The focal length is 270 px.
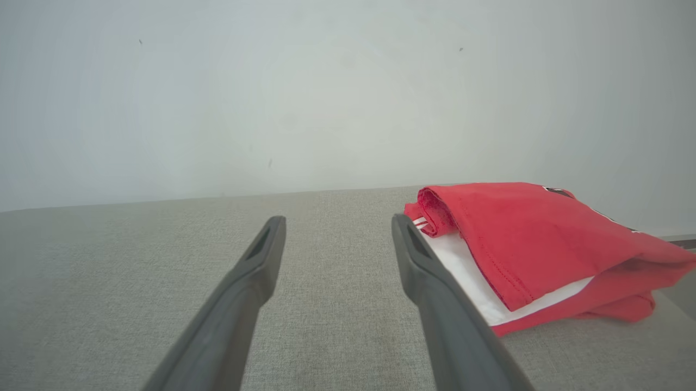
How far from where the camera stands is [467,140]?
57.1 cm

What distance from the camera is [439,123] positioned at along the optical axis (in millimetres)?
551

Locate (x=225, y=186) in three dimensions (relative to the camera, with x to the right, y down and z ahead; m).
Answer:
(-0.274, -0.068, 0.599)

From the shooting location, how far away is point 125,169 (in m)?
0.567

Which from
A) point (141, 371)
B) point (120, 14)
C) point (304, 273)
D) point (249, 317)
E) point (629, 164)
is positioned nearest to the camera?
point (249, 317)

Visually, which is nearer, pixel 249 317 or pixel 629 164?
pixel 249 317

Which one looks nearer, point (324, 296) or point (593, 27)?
point (324, 296)

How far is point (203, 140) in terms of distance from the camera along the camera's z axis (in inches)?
21.54

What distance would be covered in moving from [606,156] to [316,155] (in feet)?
2.195

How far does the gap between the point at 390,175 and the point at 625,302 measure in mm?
446

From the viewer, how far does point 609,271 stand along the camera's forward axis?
204 mm

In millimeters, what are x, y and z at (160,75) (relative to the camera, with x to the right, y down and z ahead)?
(-347, -262, 483)

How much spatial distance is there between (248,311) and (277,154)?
21.01 inches

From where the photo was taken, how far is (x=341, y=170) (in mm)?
594

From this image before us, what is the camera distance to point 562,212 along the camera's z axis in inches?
9.04

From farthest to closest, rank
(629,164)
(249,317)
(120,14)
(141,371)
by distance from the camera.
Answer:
(629,164) → (120,14) → (141,371) → (249,317)

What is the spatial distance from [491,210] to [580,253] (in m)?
0.073

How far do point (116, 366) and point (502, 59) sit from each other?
27.28 inches

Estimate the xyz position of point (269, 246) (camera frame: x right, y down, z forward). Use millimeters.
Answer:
(-27, 10, 92)

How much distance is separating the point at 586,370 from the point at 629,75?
65.4cm

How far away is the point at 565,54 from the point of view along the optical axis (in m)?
0.494

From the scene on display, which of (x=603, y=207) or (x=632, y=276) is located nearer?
(x=632, y=276)

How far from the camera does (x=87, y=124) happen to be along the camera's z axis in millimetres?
516
